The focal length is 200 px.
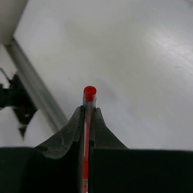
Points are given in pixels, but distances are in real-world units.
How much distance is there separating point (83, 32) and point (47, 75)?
18.6cm

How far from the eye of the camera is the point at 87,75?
508 millimetres

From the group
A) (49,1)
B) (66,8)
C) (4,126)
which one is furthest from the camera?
(4,126)

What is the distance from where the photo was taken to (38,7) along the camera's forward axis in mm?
676

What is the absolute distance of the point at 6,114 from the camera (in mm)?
791

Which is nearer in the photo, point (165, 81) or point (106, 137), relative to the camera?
point (106, 137)

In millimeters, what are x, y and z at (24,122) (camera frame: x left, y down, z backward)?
(248, 89, -696)

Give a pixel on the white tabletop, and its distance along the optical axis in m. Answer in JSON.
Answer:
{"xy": [174, 56], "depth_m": 0.363}

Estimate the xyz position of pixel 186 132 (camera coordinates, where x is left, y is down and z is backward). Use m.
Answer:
(-0.155, 0.061, -0.346)

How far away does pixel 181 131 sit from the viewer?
35.2 centimetres

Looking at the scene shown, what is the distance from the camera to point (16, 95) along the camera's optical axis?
26.30 inches

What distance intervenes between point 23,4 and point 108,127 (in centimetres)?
62.6

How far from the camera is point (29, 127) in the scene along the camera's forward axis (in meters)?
0.67

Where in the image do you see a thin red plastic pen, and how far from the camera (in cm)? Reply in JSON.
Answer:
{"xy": [89, 92], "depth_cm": 13.4}

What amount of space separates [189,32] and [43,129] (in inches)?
18.64

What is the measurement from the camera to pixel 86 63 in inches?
20.17

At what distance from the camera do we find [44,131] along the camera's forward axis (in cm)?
61.4

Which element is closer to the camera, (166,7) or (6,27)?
(166,7)

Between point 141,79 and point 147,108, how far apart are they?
0.197ft
